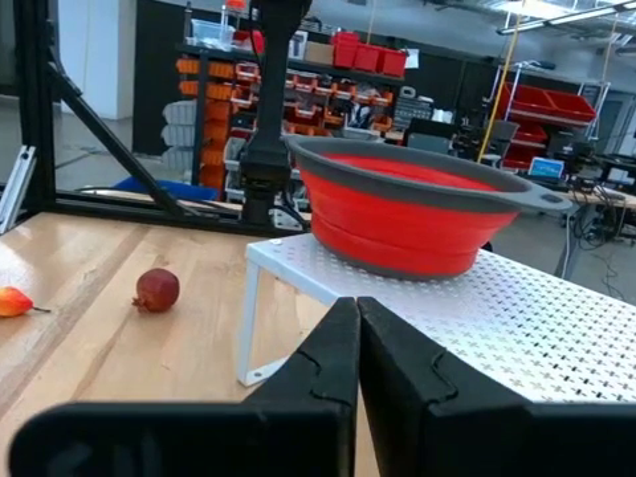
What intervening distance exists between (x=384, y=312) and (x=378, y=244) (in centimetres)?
21.4

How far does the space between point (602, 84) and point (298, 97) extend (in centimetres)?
437.1

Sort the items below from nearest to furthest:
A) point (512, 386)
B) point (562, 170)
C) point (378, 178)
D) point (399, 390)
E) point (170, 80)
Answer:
1. point (399, 390)
2. point (512, 386)
3. point (378, 178)
4. point (562, 170)
5. point (170, 80)

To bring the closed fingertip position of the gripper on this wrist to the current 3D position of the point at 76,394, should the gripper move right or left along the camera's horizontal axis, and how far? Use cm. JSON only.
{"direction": "left", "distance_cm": 20.8}

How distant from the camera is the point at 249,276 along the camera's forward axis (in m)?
0.351

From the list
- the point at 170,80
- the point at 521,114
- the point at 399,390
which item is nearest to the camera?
the point at 399,390

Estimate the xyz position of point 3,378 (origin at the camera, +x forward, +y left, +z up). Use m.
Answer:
(0.346, 0.261, -0.116)

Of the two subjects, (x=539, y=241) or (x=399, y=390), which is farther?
(x=539, y=241)

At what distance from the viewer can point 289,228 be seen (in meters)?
0.770

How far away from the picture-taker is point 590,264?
3703mm

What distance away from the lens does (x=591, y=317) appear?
1.040ft

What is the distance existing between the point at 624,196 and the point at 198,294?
2.905 metres

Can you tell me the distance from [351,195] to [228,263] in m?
0.389

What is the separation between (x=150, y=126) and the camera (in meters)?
4.167

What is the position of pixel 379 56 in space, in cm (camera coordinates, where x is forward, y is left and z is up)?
(220.9, -31.6, 94.0)

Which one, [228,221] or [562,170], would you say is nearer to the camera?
[228,221]

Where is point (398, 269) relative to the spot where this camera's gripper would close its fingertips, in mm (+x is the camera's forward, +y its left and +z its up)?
(207, -50, -4)

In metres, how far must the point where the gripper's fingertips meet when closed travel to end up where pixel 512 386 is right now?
0.154

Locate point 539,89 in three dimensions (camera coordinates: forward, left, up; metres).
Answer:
(4.750, -2.456, 1.652)

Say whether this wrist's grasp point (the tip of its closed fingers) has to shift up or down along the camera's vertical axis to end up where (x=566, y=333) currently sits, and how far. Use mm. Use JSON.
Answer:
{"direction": "down", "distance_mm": 45}

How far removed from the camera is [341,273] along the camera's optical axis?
32.0 cm

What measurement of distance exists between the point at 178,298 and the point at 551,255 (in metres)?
4.059

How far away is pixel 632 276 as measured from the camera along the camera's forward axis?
11.996 feet

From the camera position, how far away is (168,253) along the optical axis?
63.3 cm

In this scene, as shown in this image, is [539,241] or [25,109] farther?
[539,241]

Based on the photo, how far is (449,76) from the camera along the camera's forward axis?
189.27 inches

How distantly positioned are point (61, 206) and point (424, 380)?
78.8cm
